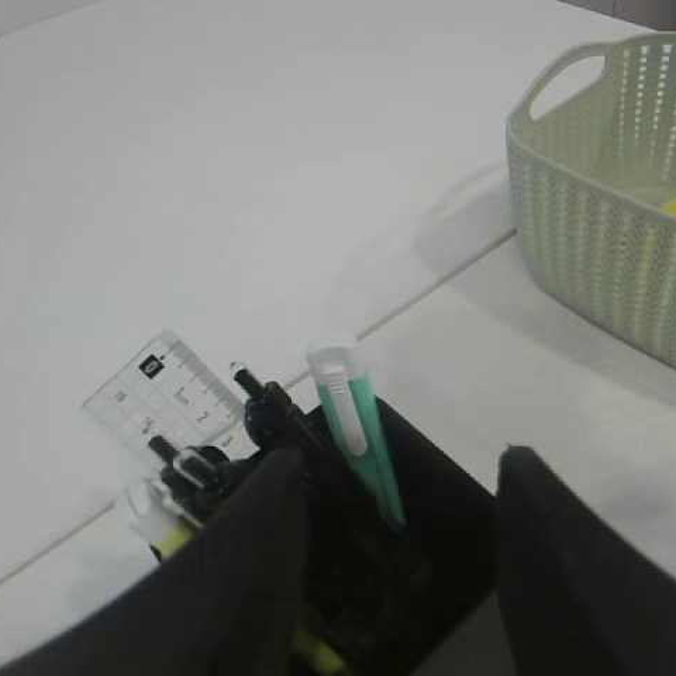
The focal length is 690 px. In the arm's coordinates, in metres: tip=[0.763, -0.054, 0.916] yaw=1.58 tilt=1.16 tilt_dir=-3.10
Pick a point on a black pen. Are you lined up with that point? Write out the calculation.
Black pen: at (264, 407)
Spot straight below the gripper: (414, 638)
Offset right in the image ≈ -0.040 m
Offset up in the image ≈ 0.057 m
Image right, in the arm's axes = (cos(yaw), sin(yaw)) = (cos(1.58), sin(1.58)) = (-0.009, 1.000)
Image up, in the arm's axes = (-sin(yaw), cos(yaw)) = (-1.000, -0.009)
Move = offset right · image right + offset up · image up = -0.040 · (-0.009, 1.000) + 0.057 · (-1.000, -0.009) = (-0.057, -0.041) m
Goal = tip + move = (0.763, -0.054) + (-0.057, -0.041) = (0.706, -0.095) m
Distance to move = √((-0.057)² + (-0.041)²) = 0.070 m
Lined up (within 0.02 m)? 0.070 ≥ 0.02, so no
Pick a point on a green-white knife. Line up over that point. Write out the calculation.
Green-white knife: at (358, 430)
Spot straight below the gripper: (414, 638)
Offset right in the image ≈ -0.015 m
Offset up in the image ≈ 0.059 m
Image right, in the arm's axes = (cos(yaw), sin(yaw)) = (cos(1.58), sin(1.58)) = (-0.009, 1.000)
Image up, in the arm's axes = (-sin(yaw), cos(yaw)) = (-1.000, -0.009)
Move = offset right · image right + offset up · image up = -0.015 · (-0.009, 1.000) + 0.059 · (-1.000, -0.009) = (-0.059, -0.016) m
Goal = tip + move = (0.763, -0.054) + (-0.059, -0.016) = (0.704, -0.070) m
Distance to move = √((-0.059)² + (-0.016)²) = 0.061 m
Lined up to begin with (within 0.02 m)? 0.061 ≥ 0.02, so no
